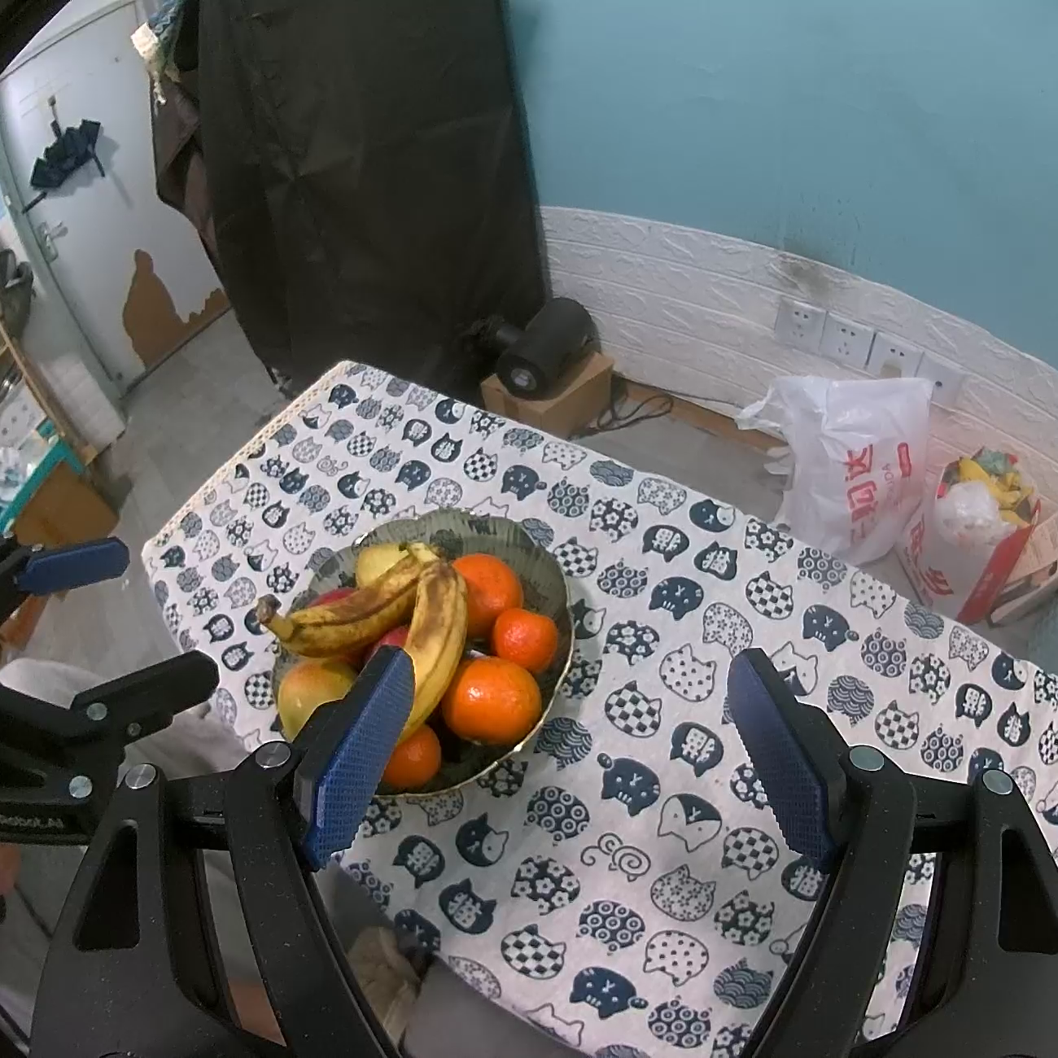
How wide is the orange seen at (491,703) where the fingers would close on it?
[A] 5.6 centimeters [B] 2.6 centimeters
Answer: A
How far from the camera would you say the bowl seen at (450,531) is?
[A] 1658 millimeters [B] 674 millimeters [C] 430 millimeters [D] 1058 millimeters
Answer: C
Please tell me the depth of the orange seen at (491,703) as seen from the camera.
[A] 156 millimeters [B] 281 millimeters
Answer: B
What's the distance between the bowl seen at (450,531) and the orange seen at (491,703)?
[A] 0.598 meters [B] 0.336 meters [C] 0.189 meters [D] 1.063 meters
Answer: C
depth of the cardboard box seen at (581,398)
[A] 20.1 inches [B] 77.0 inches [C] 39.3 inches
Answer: C
